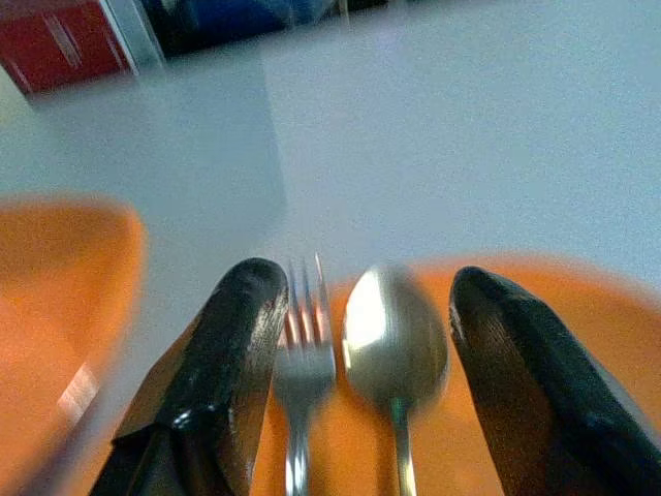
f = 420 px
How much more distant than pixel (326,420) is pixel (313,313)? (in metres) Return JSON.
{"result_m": 0.027}
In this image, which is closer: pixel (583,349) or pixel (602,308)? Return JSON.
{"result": "pixel (583,349)"}
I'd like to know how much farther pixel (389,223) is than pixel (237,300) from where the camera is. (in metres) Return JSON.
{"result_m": 0.139}
